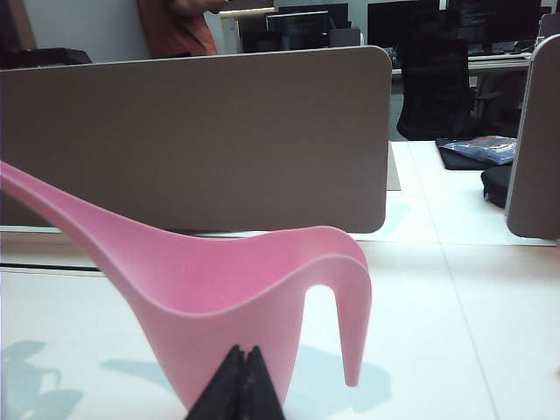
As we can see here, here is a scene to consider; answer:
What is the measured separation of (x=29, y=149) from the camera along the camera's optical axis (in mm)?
785

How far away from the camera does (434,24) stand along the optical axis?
102.08 inches

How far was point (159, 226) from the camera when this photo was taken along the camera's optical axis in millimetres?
820

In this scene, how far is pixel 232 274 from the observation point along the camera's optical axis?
1.278ft

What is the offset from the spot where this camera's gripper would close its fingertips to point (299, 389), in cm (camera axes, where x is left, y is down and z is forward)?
(-2.6, 17.0, 36.2)

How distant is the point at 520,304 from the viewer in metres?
0.566

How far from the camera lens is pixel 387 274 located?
0.656 metres

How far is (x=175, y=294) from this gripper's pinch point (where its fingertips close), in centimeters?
27.8

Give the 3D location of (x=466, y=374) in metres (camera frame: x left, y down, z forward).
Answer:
(-0.209, 0.190, 0.461)

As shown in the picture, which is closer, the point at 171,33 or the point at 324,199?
the point at 324,199

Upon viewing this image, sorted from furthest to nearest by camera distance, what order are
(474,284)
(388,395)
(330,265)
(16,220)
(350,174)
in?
1. (16,220)
2. (350,174)
3. (474,284)
4. (388,395)
5. (330,265)

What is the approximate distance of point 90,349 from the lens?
544 millimetres

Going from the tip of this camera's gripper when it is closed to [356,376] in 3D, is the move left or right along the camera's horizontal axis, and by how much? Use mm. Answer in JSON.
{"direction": "right", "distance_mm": 78}

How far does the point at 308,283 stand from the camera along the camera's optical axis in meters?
0.321

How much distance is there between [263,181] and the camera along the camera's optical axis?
0.728m

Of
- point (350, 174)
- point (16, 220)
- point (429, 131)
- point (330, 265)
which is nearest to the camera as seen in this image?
point (330, 265)

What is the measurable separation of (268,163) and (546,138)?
0.439 meters

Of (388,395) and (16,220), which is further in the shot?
(16,220)

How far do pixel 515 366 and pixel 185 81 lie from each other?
2.044 feet

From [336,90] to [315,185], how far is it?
0.170m

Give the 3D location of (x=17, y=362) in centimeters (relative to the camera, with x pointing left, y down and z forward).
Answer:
(35.7, 20.5, 52.9)

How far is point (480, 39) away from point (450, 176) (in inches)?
118.10

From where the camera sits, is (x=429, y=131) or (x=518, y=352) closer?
(x=518, y=352)

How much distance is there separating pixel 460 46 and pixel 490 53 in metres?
1.154

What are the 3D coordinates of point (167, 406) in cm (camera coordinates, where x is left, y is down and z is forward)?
(13.2, 22.3, 45.1)

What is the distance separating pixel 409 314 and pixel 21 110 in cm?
76.9

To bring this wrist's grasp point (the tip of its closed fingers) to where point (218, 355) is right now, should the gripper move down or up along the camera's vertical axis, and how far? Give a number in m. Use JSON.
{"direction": "down", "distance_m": 0.079}
